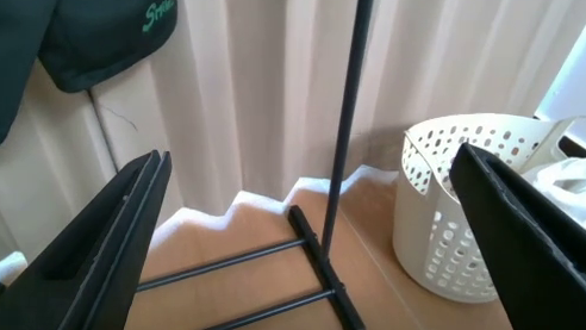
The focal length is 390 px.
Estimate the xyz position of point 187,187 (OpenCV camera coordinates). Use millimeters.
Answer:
(-284, 61, 1039)

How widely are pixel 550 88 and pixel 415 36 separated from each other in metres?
0.724

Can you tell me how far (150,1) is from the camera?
0.554 meters

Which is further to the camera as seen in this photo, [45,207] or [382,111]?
[382,111]

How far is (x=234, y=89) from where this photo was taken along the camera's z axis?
94.7cm

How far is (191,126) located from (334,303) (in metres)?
0.543

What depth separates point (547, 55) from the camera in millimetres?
1277

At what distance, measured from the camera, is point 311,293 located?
3.171ft

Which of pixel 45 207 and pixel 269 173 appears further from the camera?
pixel 269 173

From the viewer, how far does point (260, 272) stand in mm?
1015

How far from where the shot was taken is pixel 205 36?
30.98 inches

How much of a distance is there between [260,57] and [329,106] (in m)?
0.269

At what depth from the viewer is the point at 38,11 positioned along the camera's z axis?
0.382 m

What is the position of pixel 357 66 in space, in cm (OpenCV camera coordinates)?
(10.3, -15.9, 63.7)

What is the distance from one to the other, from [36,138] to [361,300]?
82.1cm

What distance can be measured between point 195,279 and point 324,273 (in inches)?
13.04

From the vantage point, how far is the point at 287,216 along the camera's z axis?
116.9 centimetres

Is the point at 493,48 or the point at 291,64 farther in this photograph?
the point at 493,48

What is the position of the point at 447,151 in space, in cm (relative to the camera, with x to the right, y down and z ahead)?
(41.7, -3.5, 107.2)

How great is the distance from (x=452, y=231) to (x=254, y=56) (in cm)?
56.7

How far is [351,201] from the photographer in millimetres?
1223
